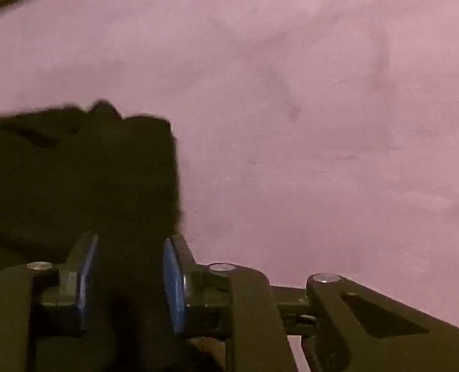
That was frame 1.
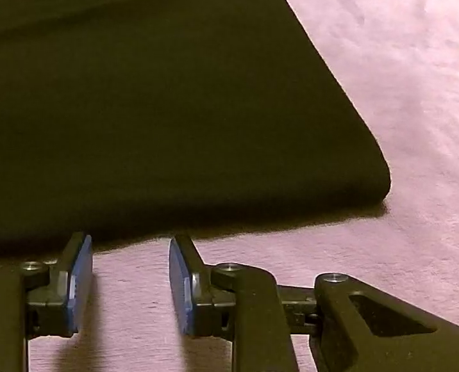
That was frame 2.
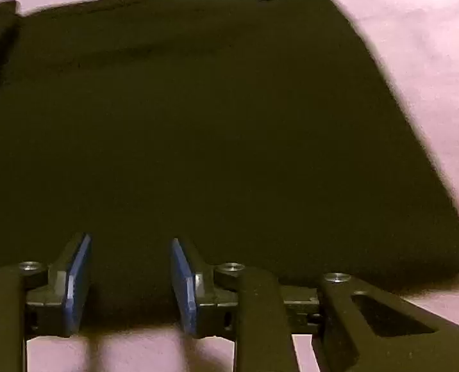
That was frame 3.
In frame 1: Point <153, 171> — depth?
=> Around 0.200m.
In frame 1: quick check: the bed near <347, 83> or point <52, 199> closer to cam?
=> The nearer one is point <52, 199>.
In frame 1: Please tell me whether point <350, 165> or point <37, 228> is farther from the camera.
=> Point <350, 165> is the more distant one.
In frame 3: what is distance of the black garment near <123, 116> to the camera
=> 0.245m, roughly.
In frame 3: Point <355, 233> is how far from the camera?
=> Its depth is about 0.192m.
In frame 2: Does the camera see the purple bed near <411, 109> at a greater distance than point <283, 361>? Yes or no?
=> Yes.
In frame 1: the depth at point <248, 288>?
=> About 0.093m.
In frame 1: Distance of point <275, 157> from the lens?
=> Around 0.230m.
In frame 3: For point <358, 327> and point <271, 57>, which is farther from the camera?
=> Point <271, 57> is more distant.
